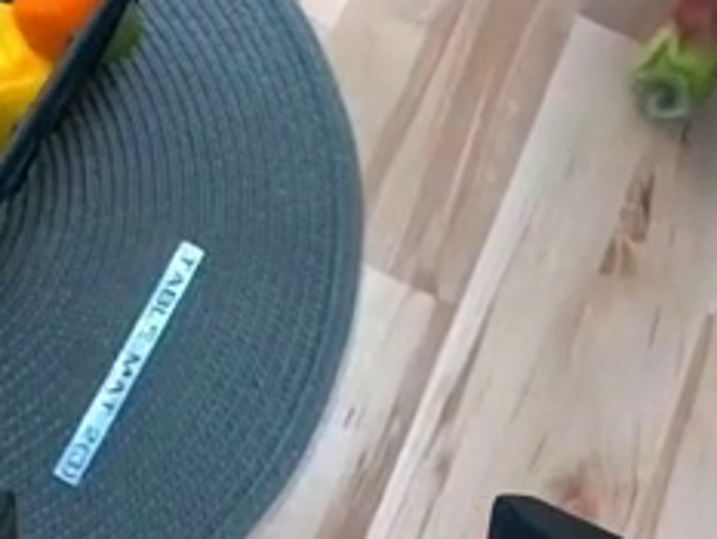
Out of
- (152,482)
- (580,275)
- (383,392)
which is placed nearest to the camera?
(152,482)

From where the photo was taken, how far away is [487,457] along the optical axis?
1.206 feet

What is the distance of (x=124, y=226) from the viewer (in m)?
0.362

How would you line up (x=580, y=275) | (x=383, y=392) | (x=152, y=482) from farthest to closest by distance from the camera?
(x=580, y=275), (x=383, y=392), (x=152, y=482)

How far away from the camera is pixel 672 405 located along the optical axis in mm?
394

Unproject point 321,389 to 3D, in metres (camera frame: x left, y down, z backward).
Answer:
(0.014, 0.043, -0.359)

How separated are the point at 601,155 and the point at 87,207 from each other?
0.206 m

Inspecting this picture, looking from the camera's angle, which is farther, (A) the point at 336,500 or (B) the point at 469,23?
(B) the point at 469,23

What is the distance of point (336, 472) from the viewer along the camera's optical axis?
13.83 inches

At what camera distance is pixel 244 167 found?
384 mm

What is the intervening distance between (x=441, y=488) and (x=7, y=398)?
15.6 centimetres

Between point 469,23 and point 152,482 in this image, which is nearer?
point 152,482

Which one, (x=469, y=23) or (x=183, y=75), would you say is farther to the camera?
(x=469, y=23)

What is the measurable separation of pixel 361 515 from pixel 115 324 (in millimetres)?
110

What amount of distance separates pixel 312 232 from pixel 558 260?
96 mm

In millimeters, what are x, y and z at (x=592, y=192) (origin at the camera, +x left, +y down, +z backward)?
(-89, -29, -419)

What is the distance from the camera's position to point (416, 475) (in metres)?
0.358

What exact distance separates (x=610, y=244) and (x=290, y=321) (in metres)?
0.133

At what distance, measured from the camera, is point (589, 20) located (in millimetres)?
449

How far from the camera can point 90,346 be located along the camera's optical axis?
343 millimetres

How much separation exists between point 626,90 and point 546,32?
0.133 ft

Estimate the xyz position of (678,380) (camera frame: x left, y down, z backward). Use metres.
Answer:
(-0.118, 0.043, -0.398)

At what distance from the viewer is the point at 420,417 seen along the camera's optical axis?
14.43 inches
